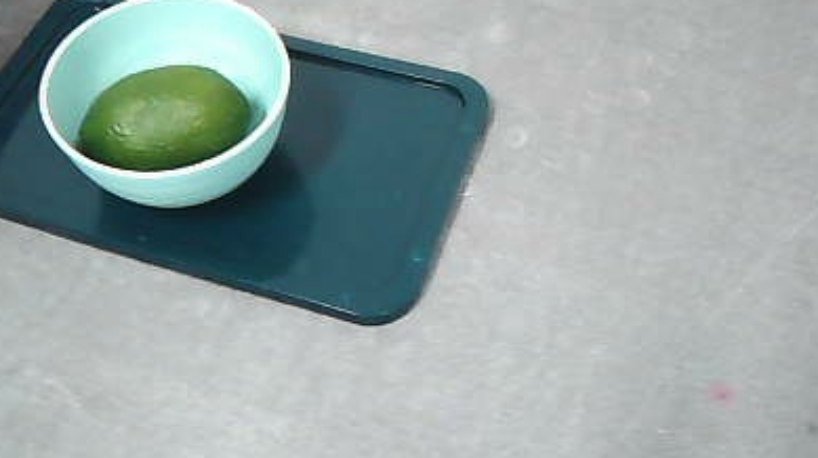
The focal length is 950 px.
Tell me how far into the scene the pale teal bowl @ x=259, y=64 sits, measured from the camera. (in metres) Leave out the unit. 0.474
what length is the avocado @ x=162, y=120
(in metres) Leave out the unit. 0.083
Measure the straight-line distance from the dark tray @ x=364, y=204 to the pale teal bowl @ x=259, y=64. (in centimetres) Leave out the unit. 8.8
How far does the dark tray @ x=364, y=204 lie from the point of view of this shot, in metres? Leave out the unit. 0.480
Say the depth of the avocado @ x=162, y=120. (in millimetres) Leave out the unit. 445
